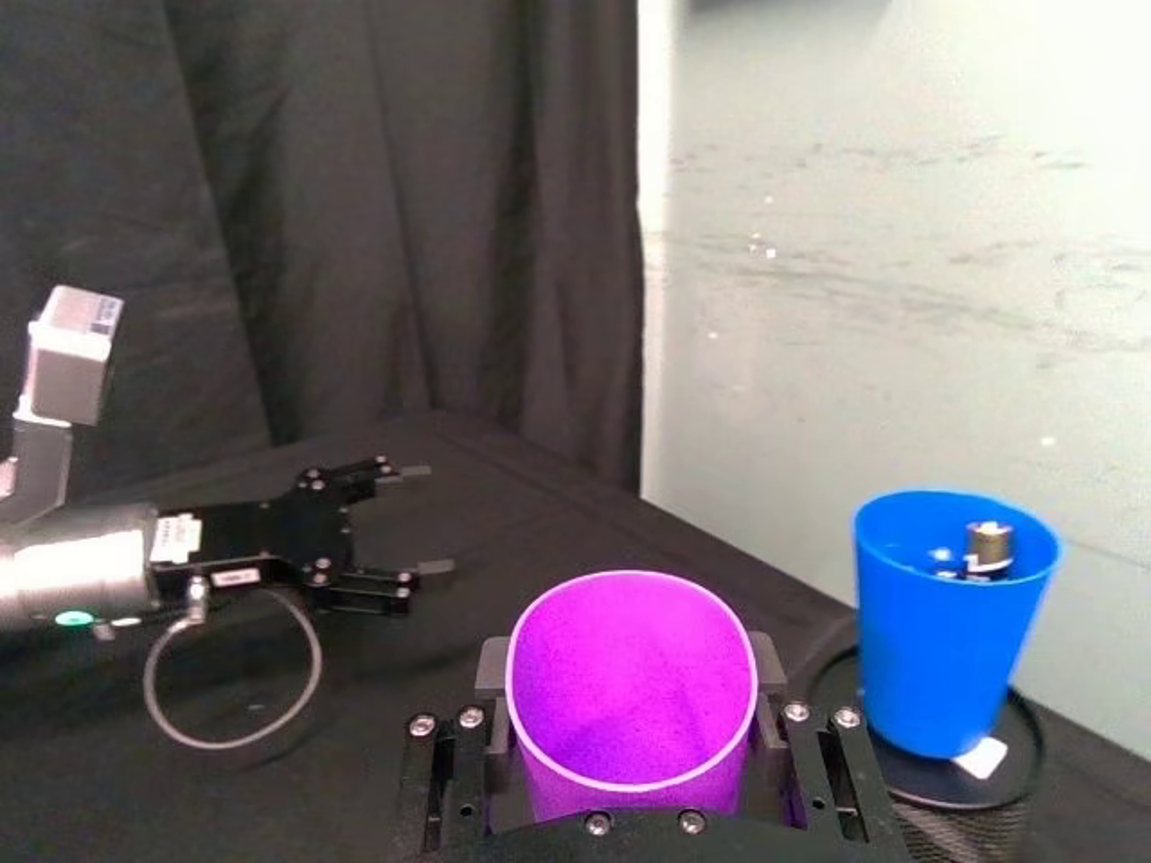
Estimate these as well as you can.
the blue cup at (941, 639) length (millimetres): 93
the blue cup at (941, 639) depth value (millimetres): 224
